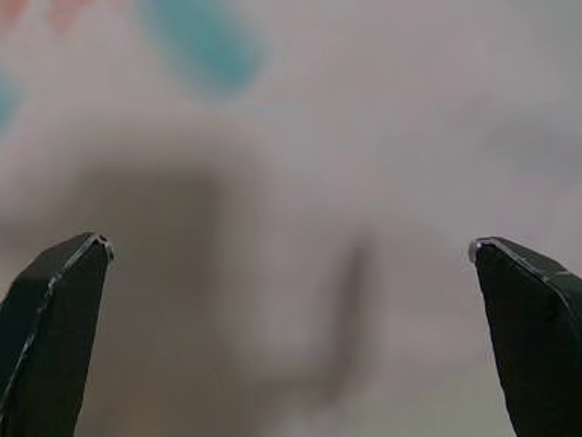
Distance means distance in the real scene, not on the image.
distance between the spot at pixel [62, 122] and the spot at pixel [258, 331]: 2.8 inches
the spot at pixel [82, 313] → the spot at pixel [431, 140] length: 4.0 inches
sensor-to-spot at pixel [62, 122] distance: 5.9 inches
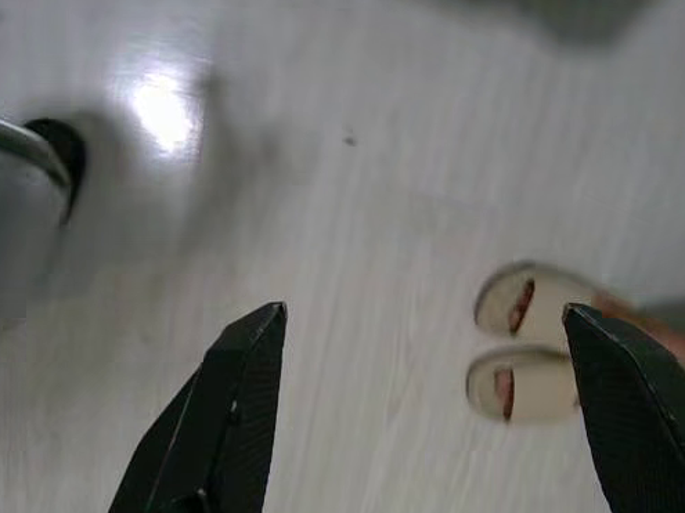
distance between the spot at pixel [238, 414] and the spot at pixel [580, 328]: 2.5 inches
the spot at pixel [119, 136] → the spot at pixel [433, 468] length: 22.7 inches
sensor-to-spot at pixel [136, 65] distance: 21.7 inches
